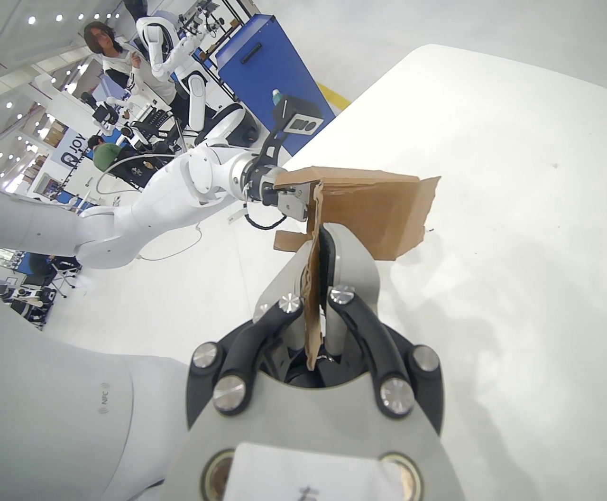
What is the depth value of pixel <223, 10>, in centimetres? Roughly 319.1 cm.
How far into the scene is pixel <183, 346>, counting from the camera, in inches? Roughly 59.8 in.
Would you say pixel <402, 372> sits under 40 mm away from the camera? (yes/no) No.
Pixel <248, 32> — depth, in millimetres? Roughly 1183 mm.
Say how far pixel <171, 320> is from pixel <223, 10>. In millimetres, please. Roughly 4334 mm.
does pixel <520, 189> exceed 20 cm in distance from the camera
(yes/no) Yes.
